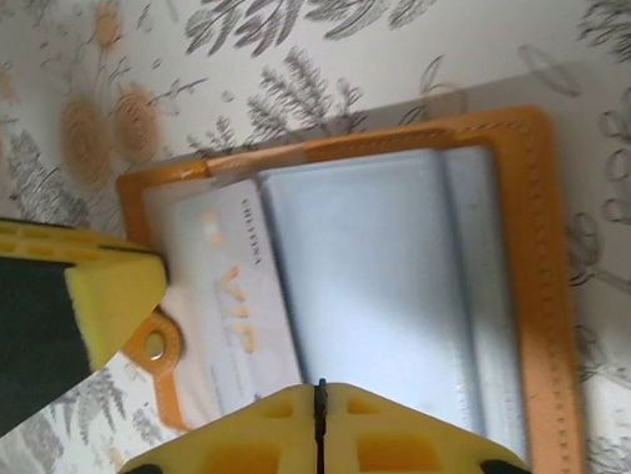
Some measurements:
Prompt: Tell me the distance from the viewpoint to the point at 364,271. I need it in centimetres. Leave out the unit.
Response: 12.1

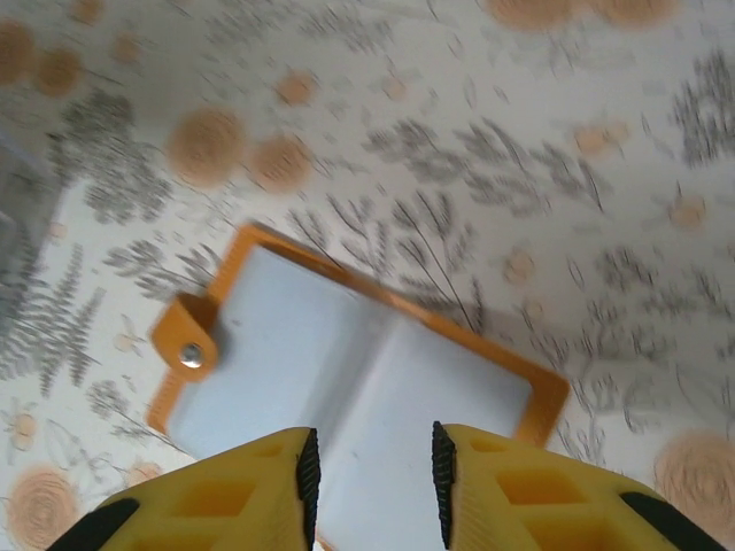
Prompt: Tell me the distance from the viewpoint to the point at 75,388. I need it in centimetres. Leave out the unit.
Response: 22.0

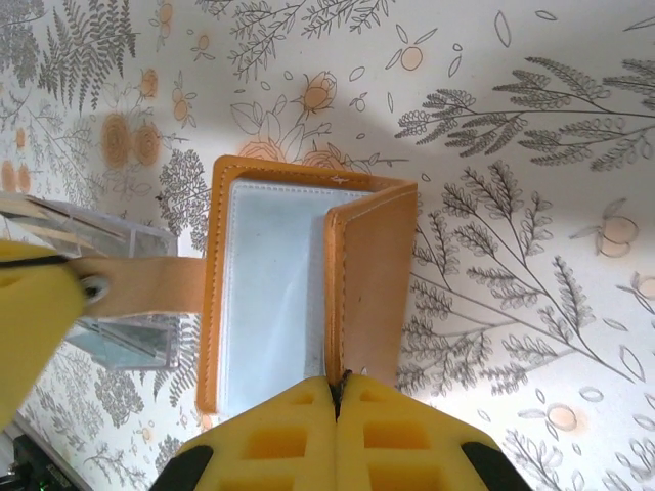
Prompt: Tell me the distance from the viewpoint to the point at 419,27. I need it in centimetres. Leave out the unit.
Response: 15.9

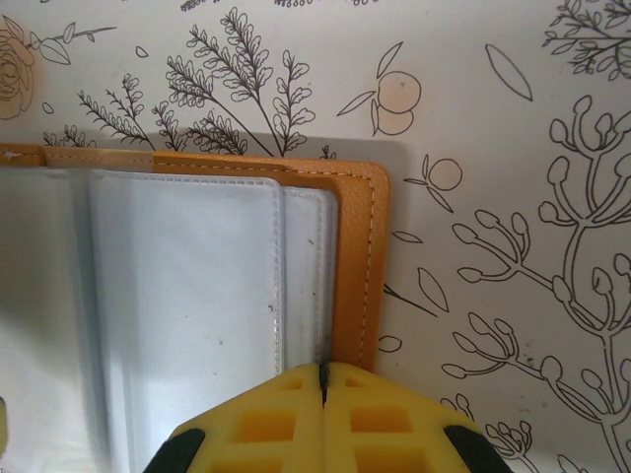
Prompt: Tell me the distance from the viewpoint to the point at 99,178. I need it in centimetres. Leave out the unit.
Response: 10.3

